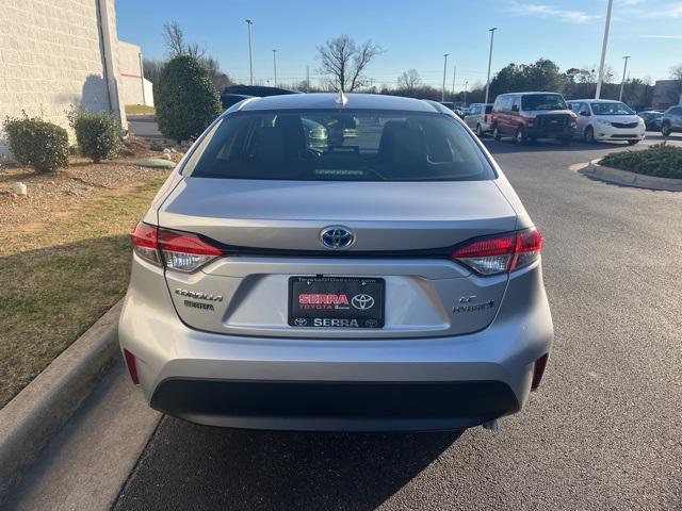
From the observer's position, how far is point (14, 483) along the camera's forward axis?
2.46 meters

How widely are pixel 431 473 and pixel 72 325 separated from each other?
2638 mm

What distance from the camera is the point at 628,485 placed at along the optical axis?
249cm

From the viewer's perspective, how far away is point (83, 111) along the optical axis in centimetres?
1206

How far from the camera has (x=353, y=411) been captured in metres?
2.16

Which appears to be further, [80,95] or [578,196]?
[80,95]

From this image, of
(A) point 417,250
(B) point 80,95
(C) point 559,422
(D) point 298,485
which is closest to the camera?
(A) point 417,250

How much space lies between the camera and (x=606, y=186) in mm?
11320

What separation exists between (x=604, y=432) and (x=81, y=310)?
3.58 m

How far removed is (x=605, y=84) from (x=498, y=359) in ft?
264

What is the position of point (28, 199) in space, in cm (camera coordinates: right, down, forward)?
(-446, -80, 764)

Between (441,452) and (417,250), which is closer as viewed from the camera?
(417,250)

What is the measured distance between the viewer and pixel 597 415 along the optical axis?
305 cm

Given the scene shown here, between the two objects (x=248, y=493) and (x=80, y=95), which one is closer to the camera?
(x=248, y=493)

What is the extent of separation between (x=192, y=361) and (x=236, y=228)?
56 cm

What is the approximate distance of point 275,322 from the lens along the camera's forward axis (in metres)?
2.12

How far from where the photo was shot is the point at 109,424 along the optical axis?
115 inches

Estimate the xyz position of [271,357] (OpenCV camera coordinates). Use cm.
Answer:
(-27, 40, 209)

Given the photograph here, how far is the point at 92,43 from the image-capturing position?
13680 mm

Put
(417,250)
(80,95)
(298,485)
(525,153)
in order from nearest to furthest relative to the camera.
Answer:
(417,250), (298,485), (80,95), (525,153)

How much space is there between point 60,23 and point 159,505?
42.3 ft

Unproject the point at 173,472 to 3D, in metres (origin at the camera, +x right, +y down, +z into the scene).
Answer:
(-0.80, 1.03, 2.55)

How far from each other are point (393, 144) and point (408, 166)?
0.96 ft
